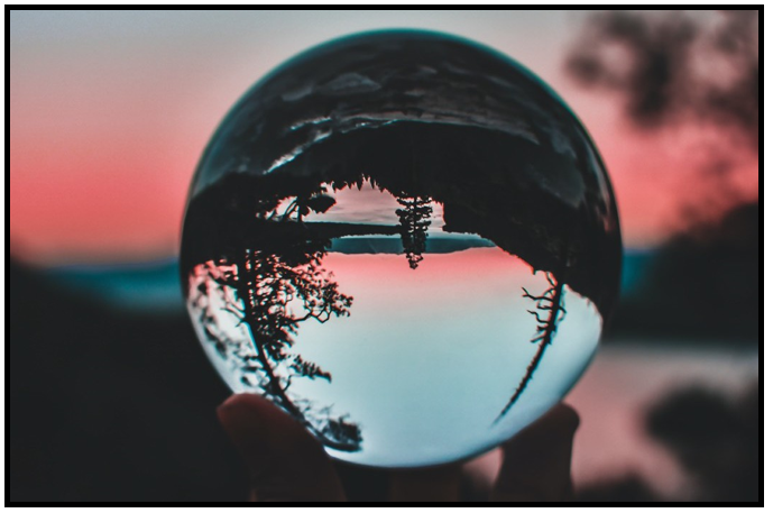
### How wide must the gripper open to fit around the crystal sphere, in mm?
79

